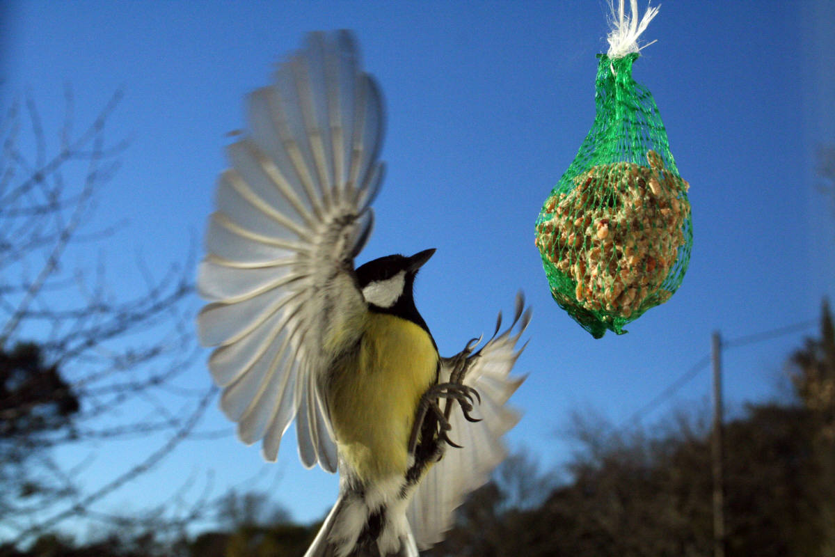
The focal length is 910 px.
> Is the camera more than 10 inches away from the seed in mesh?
Yes
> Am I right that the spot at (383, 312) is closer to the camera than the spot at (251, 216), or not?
No
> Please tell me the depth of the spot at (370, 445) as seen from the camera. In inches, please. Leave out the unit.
12.8
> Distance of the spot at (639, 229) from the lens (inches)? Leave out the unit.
13.1
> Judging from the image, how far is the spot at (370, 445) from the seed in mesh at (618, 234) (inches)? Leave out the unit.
4.6
